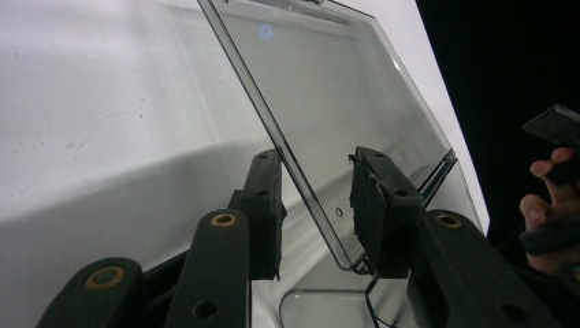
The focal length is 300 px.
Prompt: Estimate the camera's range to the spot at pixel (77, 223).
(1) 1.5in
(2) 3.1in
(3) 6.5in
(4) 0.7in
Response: (2)

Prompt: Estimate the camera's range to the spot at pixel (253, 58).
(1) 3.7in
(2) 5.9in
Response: (2)

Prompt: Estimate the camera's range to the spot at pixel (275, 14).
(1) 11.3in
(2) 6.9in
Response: (2)

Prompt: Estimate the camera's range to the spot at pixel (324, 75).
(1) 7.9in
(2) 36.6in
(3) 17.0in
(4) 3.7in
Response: (1)

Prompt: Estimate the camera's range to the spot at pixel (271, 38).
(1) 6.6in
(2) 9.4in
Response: (1)

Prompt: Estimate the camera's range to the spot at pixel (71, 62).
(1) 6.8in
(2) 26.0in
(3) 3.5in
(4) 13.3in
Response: (3)

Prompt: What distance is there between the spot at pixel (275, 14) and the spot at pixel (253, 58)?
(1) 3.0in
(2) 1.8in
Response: (2)

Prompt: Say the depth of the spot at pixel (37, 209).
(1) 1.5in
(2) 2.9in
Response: (2)

